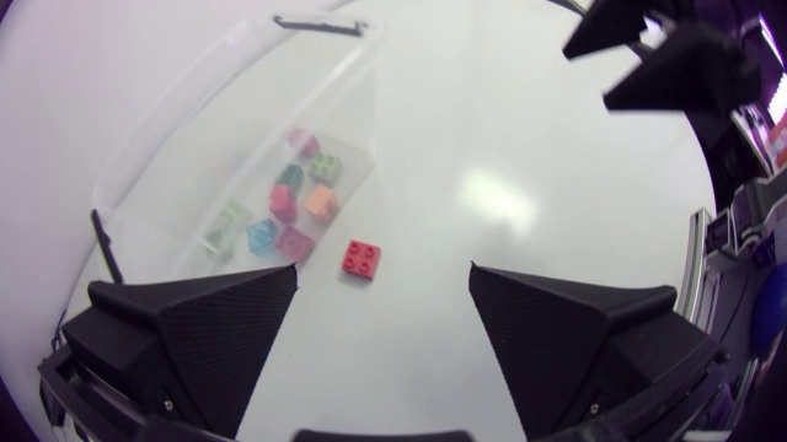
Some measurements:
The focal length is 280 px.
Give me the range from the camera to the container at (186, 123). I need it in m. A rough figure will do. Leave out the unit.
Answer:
0.23
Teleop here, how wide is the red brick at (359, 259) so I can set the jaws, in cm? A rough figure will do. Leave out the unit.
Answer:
3
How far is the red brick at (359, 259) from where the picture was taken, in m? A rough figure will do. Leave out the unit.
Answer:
0.27
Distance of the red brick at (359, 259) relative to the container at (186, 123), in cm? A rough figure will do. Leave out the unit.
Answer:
23
